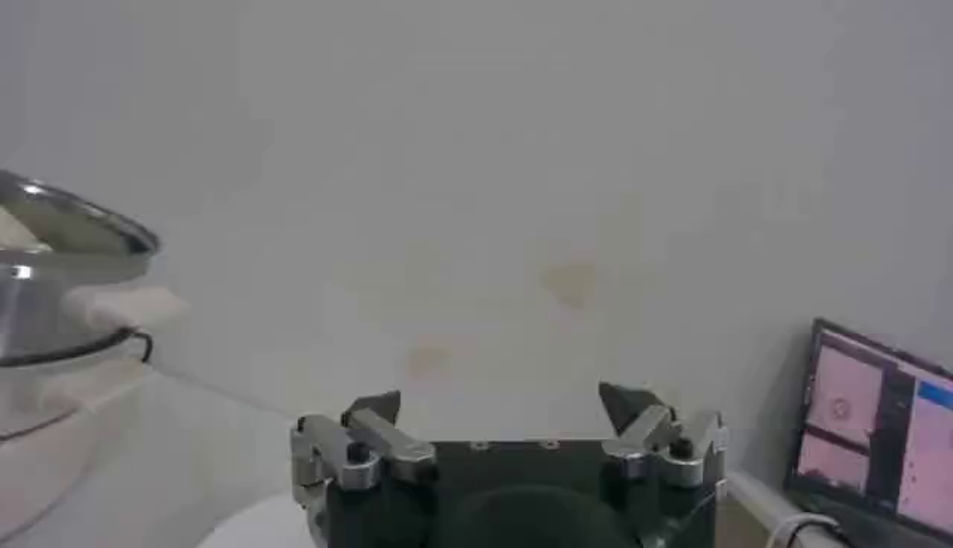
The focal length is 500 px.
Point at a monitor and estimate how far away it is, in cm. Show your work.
Location: (871, 456)
Edges: (869, 509), (897, 351)
Span in the image = sqrt((897 - 869)^2 + (509 - 351)^2) = 160 px
True span ≈ 23.0 cm
Distance = focal length * true span / span in the image = 500 * 23.0 / 160 = 71.9 cm
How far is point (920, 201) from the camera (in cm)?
70.9
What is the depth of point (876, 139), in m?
0.693
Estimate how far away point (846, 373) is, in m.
0.696
